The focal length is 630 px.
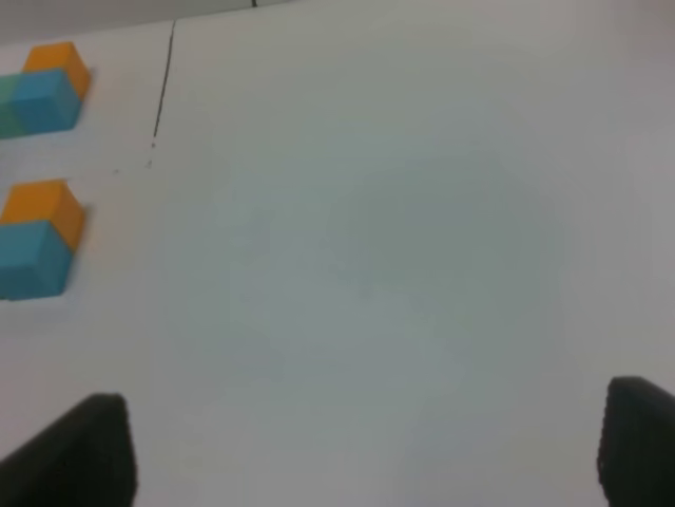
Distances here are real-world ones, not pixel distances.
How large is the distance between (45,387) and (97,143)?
22.6 cm

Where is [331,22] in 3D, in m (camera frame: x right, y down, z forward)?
(-0.003, -0.219, 0.598)

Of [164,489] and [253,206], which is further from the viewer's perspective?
[253,206]

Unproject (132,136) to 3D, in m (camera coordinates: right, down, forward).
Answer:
(-0.167, -0.099, 0.526)

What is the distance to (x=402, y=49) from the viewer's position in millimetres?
555

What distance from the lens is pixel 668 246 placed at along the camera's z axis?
0.384m

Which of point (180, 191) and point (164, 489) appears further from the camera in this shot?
point (180, 191)

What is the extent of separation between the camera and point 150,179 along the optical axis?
489 mm

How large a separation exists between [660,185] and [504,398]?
0.190 metres

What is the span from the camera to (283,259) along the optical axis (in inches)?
16.47

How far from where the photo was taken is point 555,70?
50.8 centimetres

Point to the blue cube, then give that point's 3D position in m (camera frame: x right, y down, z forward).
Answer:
(32, 259), at (-0.190, 0.001, 0.402)

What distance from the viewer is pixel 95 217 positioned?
46.9 centimetres

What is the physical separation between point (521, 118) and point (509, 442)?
255mm

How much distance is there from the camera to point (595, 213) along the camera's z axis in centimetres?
40.8

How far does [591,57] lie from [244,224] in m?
0.308

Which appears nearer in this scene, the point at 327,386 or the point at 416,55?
the point at 327,386

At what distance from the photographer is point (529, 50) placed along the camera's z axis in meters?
0.530
